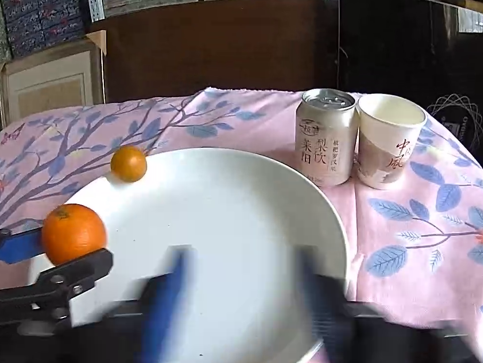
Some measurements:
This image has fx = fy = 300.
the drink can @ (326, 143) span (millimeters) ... 102
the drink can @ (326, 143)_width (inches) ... 2.4
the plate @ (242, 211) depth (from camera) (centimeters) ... 27.6
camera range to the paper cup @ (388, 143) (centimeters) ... 25.8
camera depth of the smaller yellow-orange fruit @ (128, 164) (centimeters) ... 27.7
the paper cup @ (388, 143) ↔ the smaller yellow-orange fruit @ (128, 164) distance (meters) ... 0.249
